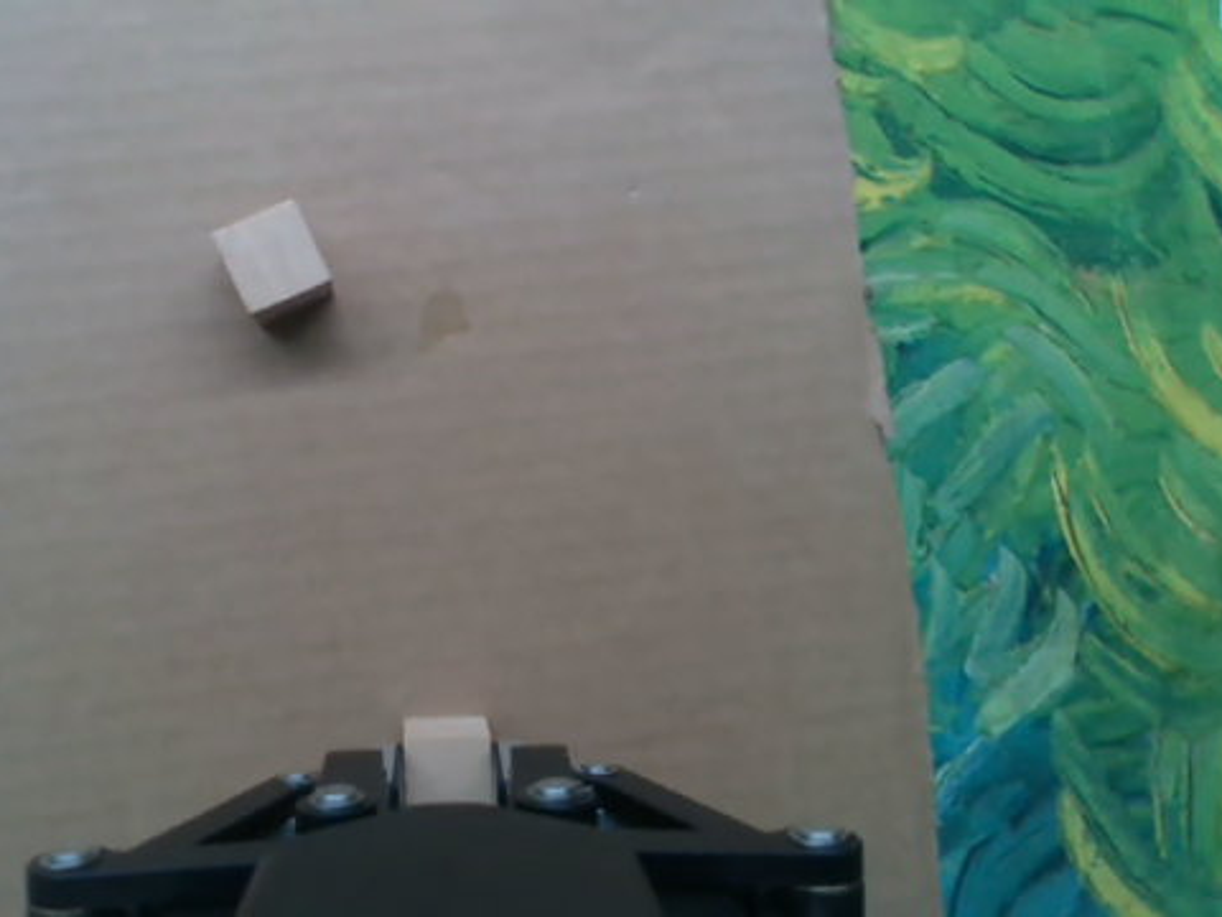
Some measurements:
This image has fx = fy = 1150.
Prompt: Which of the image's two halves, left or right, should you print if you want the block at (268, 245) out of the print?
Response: right

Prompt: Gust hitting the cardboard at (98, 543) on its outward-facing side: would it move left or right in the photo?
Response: right

